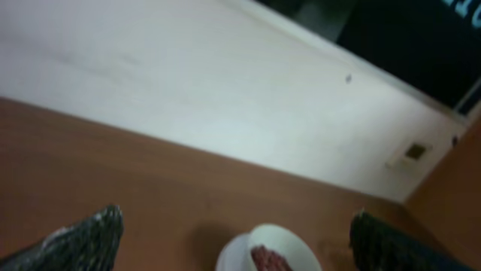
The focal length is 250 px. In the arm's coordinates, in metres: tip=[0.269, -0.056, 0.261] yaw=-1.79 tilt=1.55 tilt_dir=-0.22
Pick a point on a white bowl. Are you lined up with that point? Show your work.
White bowl: pixel (269, 235)
Spot straight below the gripper: below the image
Gap right in the image ~ 0.145 m
Gap up in the image ~ 0.212 m
Image right, in the arm's axes = (cos(yaw), sin(yaw)) = (cos(-1.79), sin(-1.79)) = (-0.217, -0.976)
Image up, in the arm's axes = (-sin(yaw), cos(yaw)) = (0.976, -0.217)
Move = gap right * image right + gap up * image up = 0.145 * (-0.217, -0.976) + 0.212 * (0.976, -0.217) = (0.175, -0.188) m
Goal = tip + move = (0.269, -0.056) + (0.175, -0.188) = (0.444, -0.244) m
Distance to move = sqrt(0.175**2 + (-0.188)**2) = 0.257 m
Lined up (within 0.02 m)? 0.257 >= 0.02, so no
